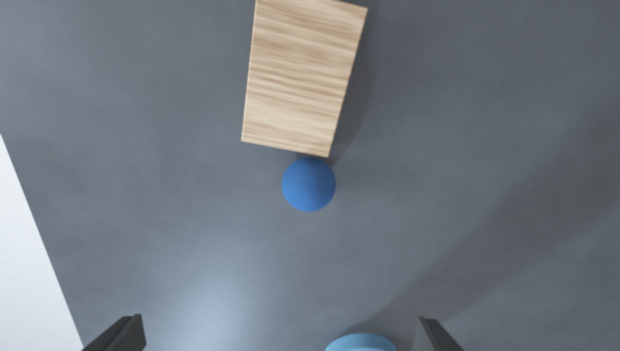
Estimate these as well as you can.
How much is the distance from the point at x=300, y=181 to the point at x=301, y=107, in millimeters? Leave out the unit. 48
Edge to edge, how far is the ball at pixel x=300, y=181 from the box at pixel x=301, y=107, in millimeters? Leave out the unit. 6
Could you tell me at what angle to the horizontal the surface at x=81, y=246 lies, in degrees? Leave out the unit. 0
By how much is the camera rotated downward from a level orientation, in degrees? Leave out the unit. 62
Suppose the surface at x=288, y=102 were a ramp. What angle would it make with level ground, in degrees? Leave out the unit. 0
